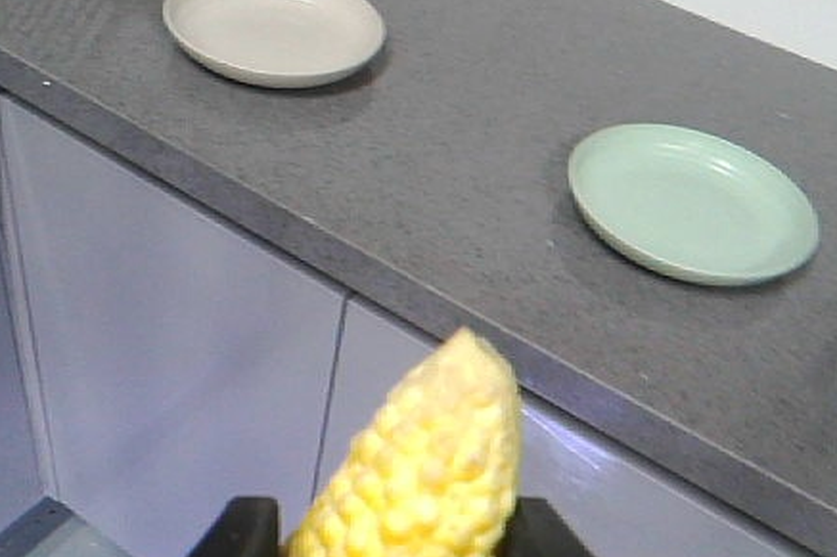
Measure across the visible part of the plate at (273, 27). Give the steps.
True size: about 19.5 cm
Opposite edges: (169, 27), (384, 27)
Apparent size = 384 - 169 = 215 px
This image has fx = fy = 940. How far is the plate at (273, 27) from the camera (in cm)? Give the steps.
Depth = focal length * true size / apparent size = 940 * 19.5 / 215 = 85.3 cm
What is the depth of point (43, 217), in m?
0.94
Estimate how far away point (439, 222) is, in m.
0.73
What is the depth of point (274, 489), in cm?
97.6
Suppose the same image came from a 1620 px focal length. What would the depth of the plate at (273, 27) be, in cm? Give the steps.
Depth = focal length * true size / apparent size = 1620 * 19.5 / 215 = 146.9 cm
